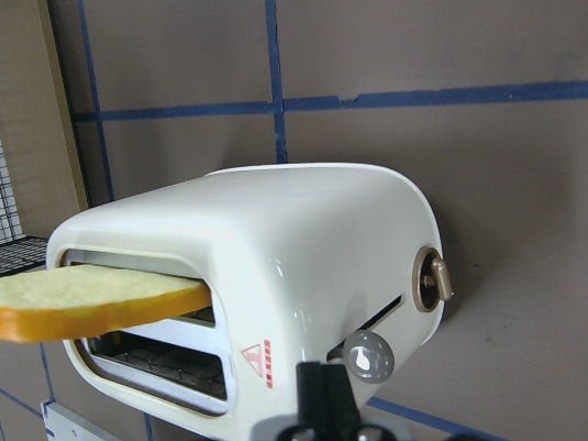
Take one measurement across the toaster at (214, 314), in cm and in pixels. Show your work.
Actual span ≈ 25.6 cm
Opposite edges: (69, 357), (439, 248)
Span in the image = √((439 − 69)² + (357 − 248)²) = 386 px
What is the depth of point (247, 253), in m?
0.231
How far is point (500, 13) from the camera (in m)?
0.288
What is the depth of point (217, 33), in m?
0.417
